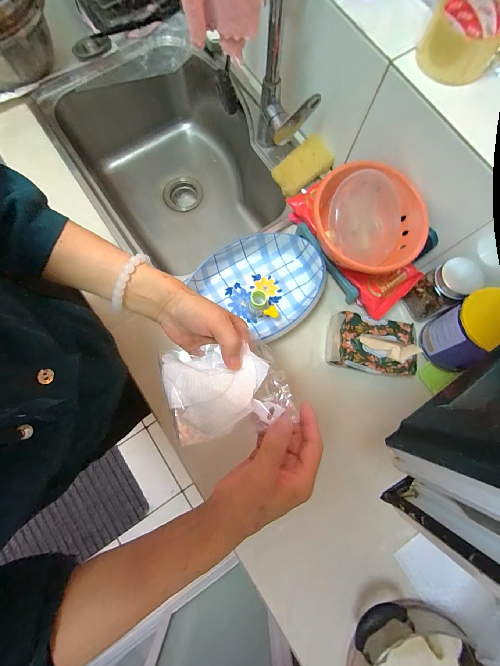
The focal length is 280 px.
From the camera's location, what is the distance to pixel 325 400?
47.8cm

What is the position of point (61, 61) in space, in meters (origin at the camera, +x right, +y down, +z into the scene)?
(-0.421, -0.607, 0.614)

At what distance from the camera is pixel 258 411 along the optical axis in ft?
0.86

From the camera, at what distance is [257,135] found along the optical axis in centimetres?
57.3

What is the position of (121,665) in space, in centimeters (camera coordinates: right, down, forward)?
(-42.4, 110.2, 91.1)

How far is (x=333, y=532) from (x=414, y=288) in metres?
0.44

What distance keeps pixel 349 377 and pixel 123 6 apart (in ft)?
2.97

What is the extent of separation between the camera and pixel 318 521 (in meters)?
0.46

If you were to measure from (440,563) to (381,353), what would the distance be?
33.2cm

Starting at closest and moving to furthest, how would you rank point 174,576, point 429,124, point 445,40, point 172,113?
point 174,576 < point 445,40 < point 429,124 < point 172,113

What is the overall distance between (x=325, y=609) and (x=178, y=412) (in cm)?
42.4

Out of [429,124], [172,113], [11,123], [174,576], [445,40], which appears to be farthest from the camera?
[172,113]

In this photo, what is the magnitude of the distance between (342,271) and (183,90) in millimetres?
684

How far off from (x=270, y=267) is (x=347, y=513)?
0.45 m

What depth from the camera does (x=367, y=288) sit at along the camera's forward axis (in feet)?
1.51

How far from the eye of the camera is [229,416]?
0.858 feet

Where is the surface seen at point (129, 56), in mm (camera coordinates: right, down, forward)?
(-273, -627, 623)

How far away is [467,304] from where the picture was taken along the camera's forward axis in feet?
1.31

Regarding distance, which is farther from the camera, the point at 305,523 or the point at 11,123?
the point at 11,123

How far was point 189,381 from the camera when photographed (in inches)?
10.79

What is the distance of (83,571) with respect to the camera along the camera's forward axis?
26.9 cm

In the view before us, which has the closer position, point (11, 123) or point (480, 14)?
point (480, 14)
